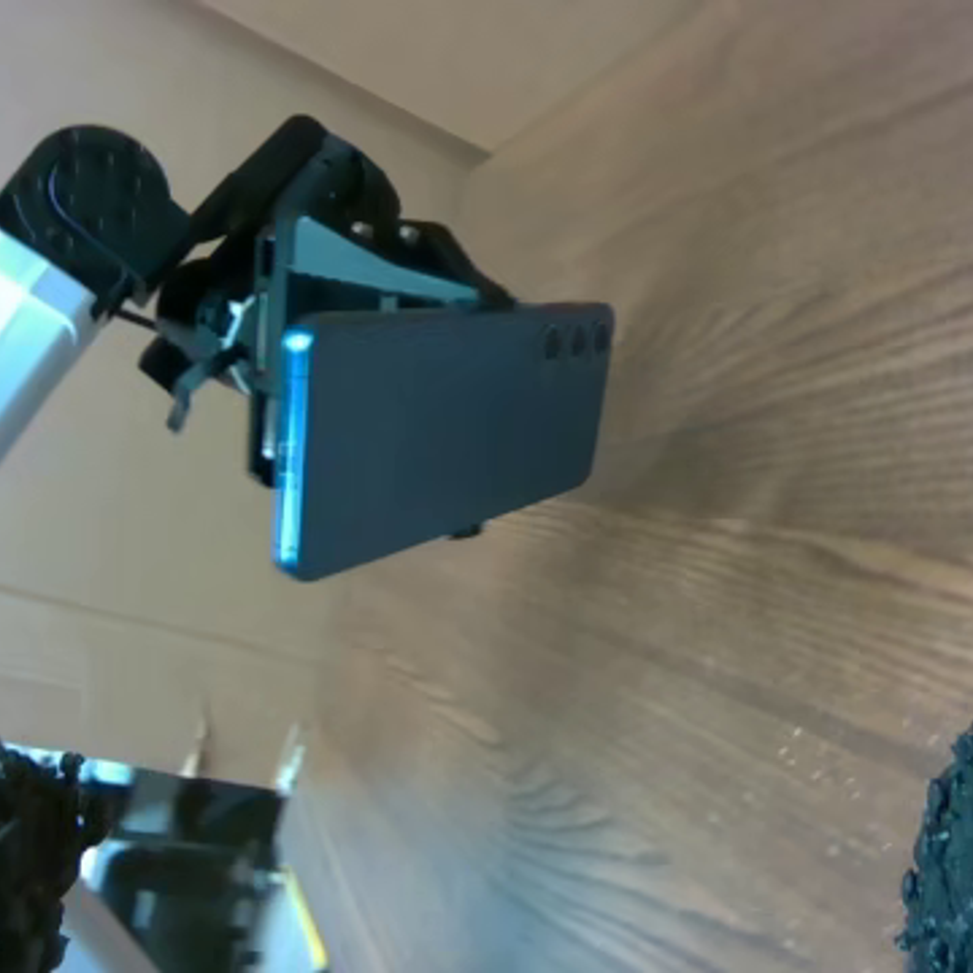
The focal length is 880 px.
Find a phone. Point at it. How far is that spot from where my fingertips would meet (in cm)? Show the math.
Where the fingertips would meet: pixel (503, 805), depth: about 9.5 cm
Phone: pixel (439, 401), depth: about 27.4 cm
Forward = object depth - fingertip depth = 27.4 - 9.5 = 17.9 cm
Right of the fingertips: about -2.0 cm
Down from the fingertips: about -6.0 cm
Straight-line distance = sqrt(forward^2 + right^2 + down^2) = sqrt(17.9^2 + (-2.0)^2 + (-6.0)^2) = 19.0 cm
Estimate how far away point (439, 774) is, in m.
0.634
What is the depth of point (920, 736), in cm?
31.3
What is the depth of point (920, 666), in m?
0.322
